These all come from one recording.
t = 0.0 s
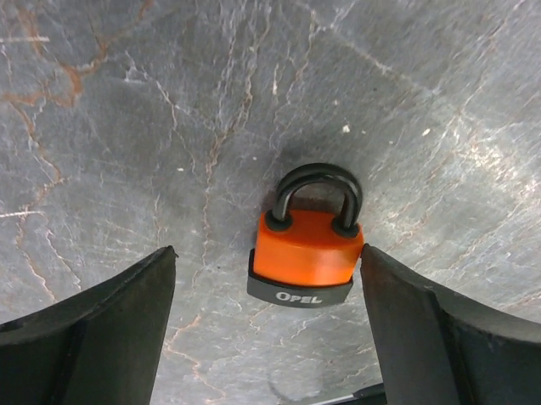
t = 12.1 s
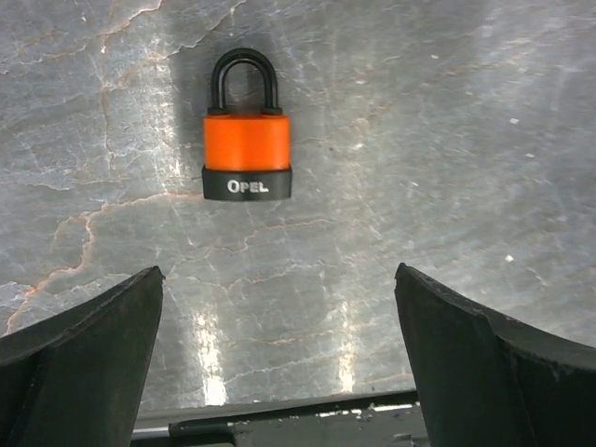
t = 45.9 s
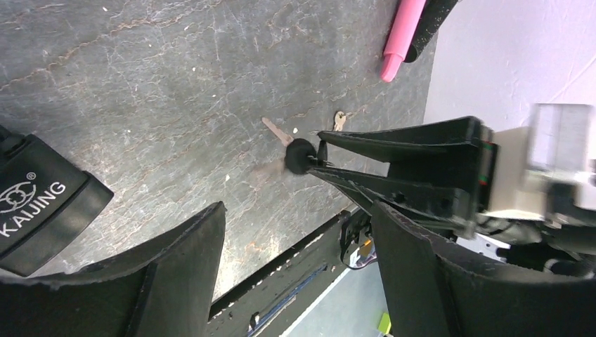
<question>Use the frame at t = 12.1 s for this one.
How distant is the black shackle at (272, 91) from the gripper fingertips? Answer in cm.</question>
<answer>9.5 centimeters.</answer>
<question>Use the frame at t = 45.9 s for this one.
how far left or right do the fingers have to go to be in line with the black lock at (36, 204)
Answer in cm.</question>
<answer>Left by 12.6 centimeters.</answer>
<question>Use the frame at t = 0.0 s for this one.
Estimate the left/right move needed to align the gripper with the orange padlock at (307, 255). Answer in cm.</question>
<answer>Right by 1.5 centimeters.</answer>
